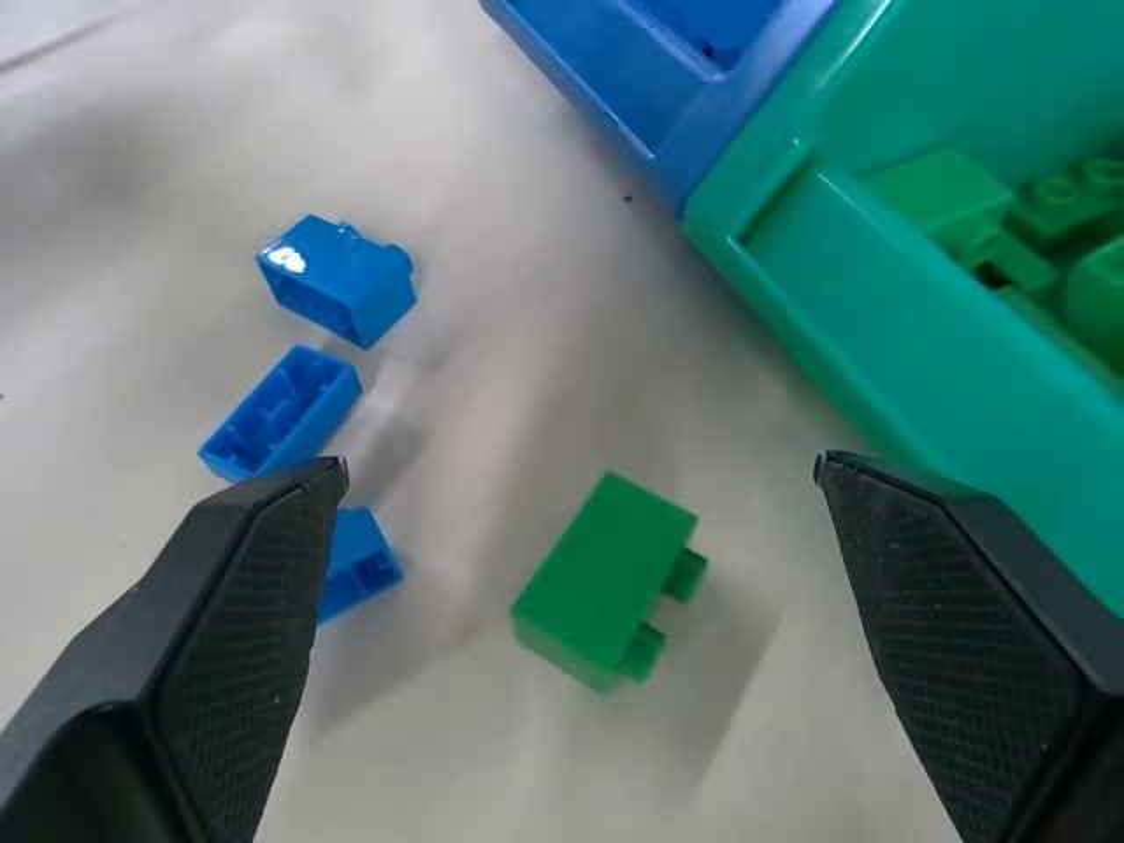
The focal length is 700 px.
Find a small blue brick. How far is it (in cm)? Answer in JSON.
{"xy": [334, 276], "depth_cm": 16.4}
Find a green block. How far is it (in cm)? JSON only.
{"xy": [622, 554], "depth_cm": 12.0}
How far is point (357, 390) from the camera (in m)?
0.16
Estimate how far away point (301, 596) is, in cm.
8.3
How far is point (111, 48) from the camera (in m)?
0.27
